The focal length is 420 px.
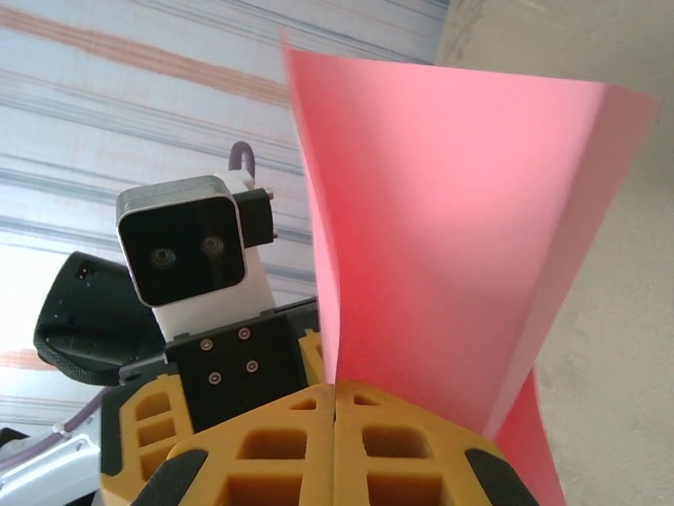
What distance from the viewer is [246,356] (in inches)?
6.81

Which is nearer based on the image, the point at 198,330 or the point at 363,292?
the point at 363,292

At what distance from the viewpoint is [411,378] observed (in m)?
0.111

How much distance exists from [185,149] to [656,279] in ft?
2.037

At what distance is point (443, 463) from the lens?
6.0 centimetres

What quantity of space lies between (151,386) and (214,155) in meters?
0.580

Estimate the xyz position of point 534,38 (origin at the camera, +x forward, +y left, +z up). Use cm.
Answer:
(42.0, -20.4, 21.6)

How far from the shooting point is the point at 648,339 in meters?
0.254

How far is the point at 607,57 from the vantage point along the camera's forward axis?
1.069ft

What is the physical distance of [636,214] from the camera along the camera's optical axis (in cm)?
27.7

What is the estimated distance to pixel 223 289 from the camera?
0.566 feet

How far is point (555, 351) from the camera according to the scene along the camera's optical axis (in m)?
0.321

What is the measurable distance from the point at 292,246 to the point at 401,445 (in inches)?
26.18

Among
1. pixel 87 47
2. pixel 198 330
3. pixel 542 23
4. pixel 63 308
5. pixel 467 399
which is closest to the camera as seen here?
pixel 467 399

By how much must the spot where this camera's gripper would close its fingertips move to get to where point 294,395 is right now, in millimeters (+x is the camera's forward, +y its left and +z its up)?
(-11, 9, 5)

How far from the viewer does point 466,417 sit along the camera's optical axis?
0.364 feet

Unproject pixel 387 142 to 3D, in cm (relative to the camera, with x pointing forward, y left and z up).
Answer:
(11.0, -1.4, 2.9)

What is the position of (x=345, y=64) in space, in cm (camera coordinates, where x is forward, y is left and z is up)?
(11.4, -0.3, 5.1)

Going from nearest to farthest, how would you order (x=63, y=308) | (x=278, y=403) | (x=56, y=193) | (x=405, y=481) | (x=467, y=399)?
(x=405, y=481)
(x=278, y=403)
(x=467, y=399)
(x=63, y=308)
(x=56, y=193)

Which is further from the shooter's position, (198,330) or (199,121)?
(199,121)

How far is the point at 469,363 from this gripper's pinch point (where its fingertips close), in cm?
3.8

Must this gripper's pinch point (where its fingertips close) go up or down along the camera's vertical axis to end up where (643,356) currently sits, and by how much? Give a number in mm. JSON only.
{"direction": "down", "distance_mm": 32}

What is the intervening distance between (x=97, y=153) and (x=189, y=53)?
8.22 inches

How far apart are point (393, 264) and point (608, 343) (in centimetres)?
24.7

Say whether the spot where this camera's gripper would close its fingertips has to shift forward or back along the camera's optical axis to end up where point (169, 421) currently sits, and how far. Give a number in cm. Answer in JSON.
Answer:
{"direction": "forward", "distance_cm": 3.4}

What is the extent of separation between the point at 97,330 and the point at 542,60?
1.440 feet

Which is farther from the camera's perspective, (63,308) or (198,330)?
(63,308)
